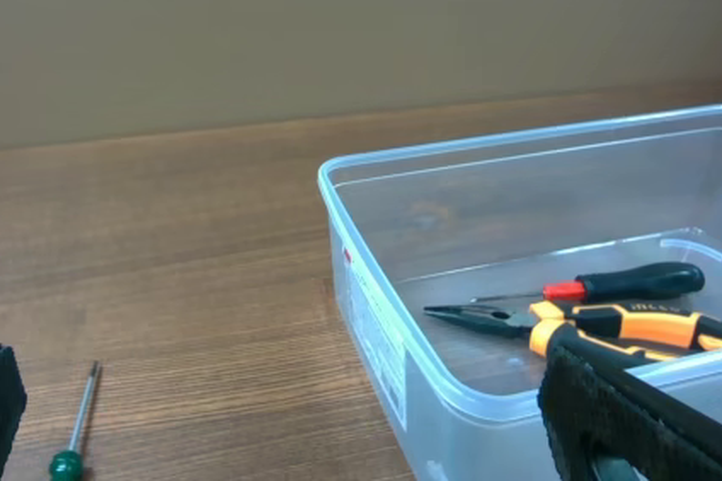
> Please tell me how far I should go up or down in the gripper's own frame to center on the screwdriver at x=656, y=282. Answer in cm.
down by 13.7
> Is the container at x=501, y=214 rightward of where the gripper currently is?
yes
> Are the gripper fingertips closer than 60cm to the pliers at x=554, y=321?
yes
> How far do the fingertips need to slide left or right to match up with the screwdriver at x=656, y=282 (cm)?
right by 23.1
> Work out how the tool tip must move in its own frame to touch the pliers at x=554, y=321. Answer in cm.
right by 15.3 / down by 14.0 / forward by 17.4
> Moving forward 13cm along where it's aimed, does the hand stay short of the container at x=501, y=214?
yes
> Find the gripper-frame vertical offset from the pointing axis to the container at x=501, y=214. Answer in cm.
down by 11.5
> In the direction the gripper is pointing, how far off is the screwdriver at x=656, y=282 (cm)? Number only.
20.6
